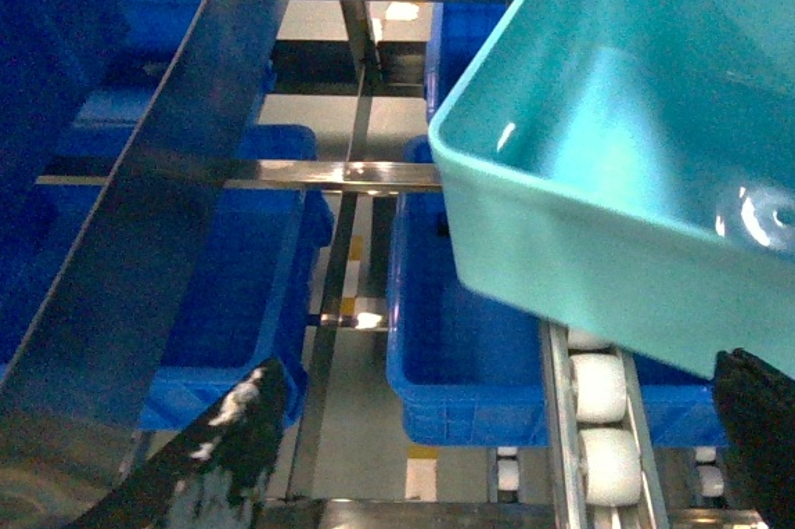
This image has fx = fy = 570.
Prompt: Suppose someone pokes the white roller track so it slides left in the picture; does it go away from the centre or toward the centre of the frame?
Response: toward the centre

Prompt: Which half of the photo would you search to find the white roller track, right or left?
Response: right

